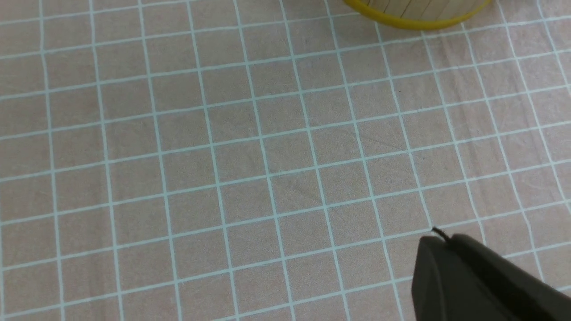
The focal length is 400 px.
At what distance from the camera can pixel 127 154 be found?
37.8 cm

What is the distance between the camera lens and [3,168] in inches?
14.47

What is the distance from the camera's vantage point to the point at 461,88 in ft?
1.377

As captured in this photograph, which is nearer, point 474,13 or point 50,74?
point 50,74

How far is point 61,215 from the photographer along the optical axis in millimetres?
361

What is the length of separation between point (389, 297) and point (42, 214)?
12.59 inches

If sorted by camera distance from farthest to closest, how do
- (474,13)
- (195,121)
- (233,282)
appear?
(474,13) > (195,121) > (233,282)

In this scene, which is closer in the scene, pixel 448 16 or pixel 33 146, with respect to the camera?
pixel 33 146

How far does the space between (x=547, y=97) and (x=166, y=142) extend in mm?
393

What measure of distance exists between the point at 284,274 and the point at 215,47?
23.4 centimetres

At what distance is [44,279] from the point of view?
34.8cm

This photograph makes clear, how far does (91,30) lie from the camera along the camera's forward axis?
0.405 metres

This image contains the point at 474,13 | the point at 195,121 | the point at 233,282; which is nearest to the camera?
the point at 233,282

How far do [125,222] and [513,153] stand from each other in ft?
1.250

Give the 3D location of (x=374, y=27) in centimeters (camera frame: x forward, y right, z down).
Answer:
(42.9, 9.2, -14.7)

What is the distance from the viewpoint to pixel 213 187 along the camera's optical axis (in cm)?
37.7

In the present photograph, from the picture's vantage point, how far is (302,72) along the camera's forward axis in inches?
16.19

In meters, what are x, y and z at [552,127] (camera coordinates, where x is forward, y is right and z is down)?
(0.417, 0.273, -0.039)

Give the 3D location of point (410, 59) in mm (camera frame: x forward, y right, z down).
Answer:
(423, 128, -111)

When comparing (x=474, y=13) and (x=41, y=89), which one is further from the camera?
(x=474, y=13)

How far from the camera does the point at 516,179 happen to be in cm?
40.2

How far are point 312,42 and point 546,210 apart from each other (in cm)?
28.6

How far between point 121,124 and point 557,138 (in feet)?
1.430
